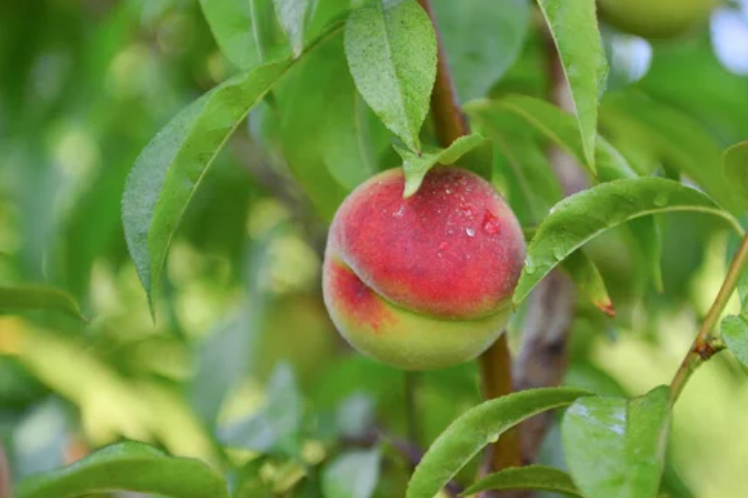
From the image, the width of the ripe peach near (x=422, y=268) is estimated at 6.6 centimetres.
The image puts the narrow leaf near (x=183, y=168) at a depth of 55.2 centimetres.
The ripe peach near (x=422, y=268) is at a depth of 55.9 centimetres.
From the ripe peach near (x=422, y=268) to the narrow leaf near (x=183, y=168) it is 8.2 centimetres.
